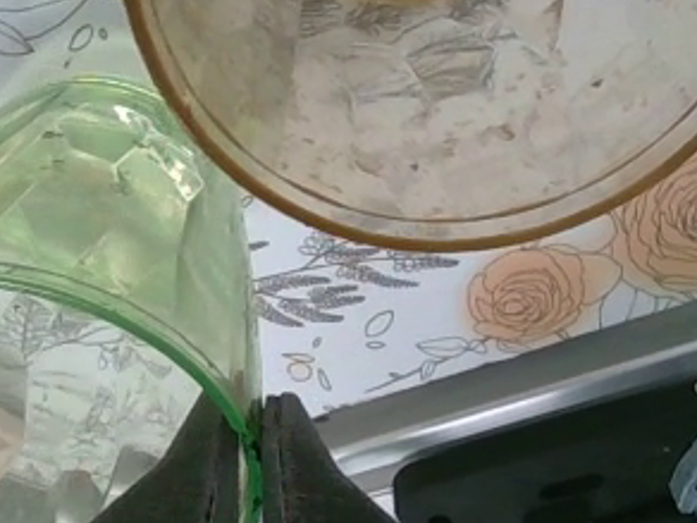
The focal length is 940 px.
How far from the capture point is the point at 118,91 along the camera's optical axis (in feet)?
0.577

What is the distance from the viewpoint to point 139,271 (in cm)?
12.6

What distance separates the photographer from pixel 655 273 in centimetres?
21.7

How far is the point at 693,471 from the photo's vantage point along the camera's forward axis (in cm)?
23.7

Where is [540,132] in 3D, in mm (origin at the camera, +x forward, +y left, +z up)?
(130, -26, 17)

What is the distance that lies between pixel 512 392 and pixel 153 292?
13.3cm

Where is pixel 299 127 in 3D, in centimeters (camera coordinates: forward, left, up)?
(12.6, 0.7, 1.8)

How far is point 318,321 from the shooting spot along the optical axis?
221 millimetres

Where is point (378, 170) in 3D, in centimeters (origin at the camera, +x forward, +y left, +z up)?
(12.6, -0.4, 1.2)

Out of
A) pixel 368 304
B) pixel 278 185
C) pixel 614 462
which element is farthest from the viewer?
pixel 614 462

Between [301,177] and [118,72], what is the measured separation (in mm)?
82

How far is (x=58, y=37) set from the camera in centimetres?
18.1

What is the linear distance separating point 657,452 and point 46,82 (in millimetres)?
168

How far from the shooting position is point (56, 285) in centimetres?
11.3

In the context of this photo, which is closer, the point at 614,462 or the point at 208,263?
the point at 208,263

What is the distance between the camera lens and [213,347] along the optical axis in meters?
0.128

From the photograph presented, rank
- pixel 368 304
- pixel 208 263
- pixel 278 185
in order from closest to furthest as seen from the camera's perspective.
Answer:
1. pixel 278 185
2. pixel 208 263
3. pixel 368 304

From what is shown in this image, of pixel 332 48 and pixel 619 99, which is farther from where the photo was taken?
pixel 332 48

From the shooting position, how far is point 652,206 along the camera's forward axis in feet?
0.680

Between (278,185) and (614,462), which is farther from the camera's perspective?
(614,462)

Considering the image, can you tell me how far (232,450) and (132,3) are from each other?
0.176 feet

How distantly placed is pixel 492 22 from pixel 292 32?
1.44 inches

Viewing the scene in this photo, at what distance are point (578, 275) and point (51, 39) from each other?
125 millimetres
